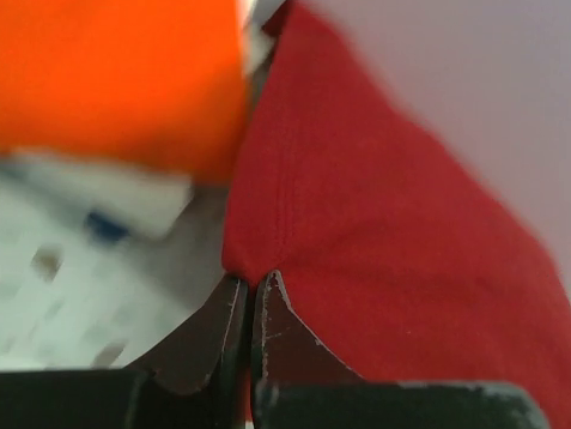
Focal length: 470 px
Let me know the depth of pixel x=52, y=159. Roughly is fine. -> approx. 0.26m
How far off is pixel x=188, y=281 from pixel x=52, y=159? Roughly is fine. -> approx. 0.14m
What distance is pixel x=263, y=38 from the camera at? Roughly is fine. -> approx. 0.40m
Could you work out the distance between pixel x=161, y=153 and pixel x=214, y=337? Roughly is fine. -> approx. 0.20m
Can you tell how far pixel x=188, y=281 is from the camera? Roughly is fine. -> approx. 0.35m
What's nearer the camera in this picture, pixel x=214, y=337 or pixel x=161, y=153? -> pixel x=214, y=337
How far is it from pixel x=58, y=165 over to pixel x=263, y=38? Roughly is fine. -> approx. 0.22m
Camera distance of pixel x=58, y=165? Roughly is fine. -> approx. 0.26m
